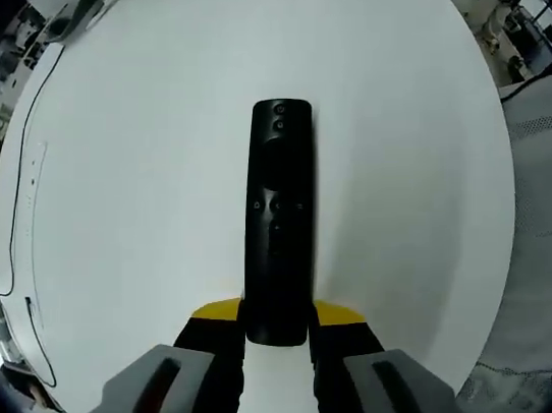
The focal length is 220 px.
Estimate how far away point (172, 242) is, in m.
0.131
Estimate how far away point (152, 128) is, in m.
0.144
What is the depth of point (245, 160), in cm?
13.6
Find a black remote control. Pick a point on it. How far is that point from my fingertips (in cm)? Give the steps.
Where the fingertips would meet: pixel (275, 275), depth ~ 12.4 cm
Black remote control: pixel (276, 309), depth ~ 9.6 cm
Forward = object depth - fingertip depth = 9.6 - 12.4 = -2.8 cm
Right of the fingertips ~ 0.1 cm
Down from the fingertips ~ 0.8 cm
Distance = sqrt(forward**2 + right**2 + down**2) = sqrt((-2.8)**2 + 0.1**2 + 0.8**2) = 2.9 cm
